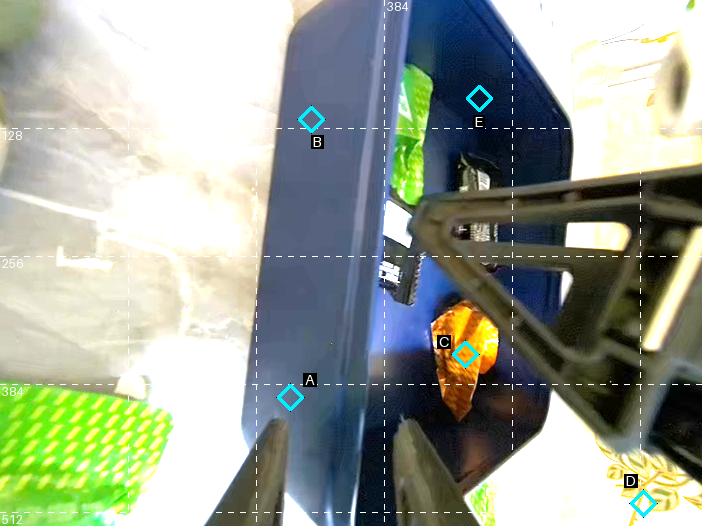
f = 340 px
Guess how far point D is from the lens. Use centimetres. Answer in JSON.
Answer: {"result_cm": 51.5}
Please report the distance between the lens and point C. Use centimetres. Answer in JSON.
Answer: {"result_cm": 21.4}
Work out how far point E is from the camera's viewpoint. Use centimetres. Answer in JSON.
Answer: {"result_cm": 20.3}
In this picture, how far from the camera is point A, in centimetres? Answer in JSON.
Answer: {"result_cm": 11.3}
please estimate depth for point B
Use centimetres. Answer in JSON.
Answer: {"result_cm": 11.8}
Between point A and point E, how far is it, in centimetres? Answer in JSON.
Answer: {"result_cm": 18.9}
